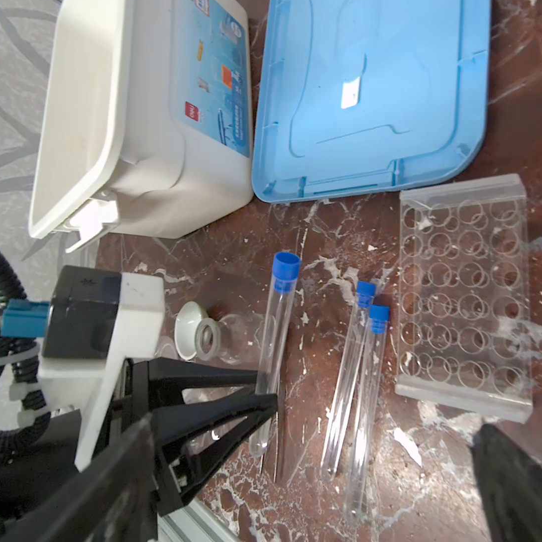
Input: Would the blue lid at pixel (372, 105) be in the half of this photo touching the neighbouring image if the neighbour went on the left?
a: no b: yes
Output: a
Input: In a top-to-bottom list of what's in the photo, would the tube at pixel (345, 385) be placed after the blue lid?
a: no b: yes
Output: b
